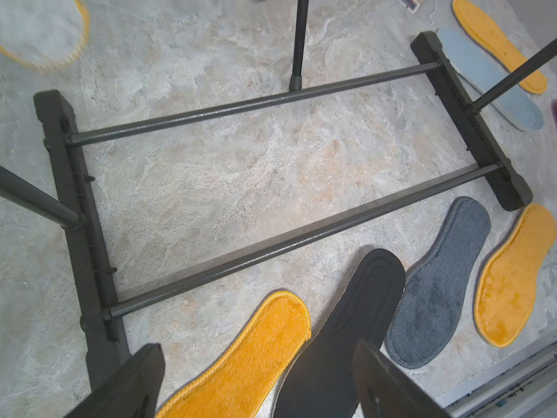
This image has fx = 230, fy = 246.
Q: Discarding the one that sits lower in the picture, which of the black insole at (319, 384) or the yellow insole at (507, 283) is kept?
A: The yellow insole.
Q: An arm moving in from the image's right side grabs the first object it reaches horizontally. Which is it, the black insole at (319, 384) or the yellow insole at (507, 283)?
A: The yellow insole.
Q: Between the black insole at (319, 384) and the yellow insole at (507, 283), which would max() with key set to pixel x return, the yellow insole at (507, 283) or the black insole at (319, 384)?
A: The yellow insole.
